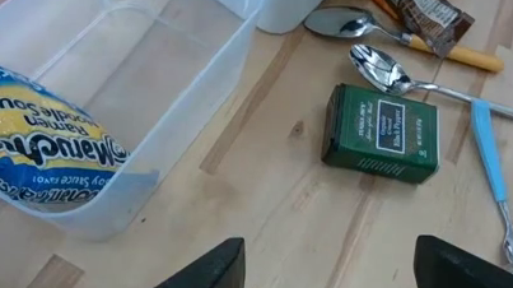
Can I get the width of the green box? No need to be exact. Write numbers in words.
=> eight centimetres
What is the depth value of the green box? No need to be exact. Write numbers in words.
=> thirty centimetres
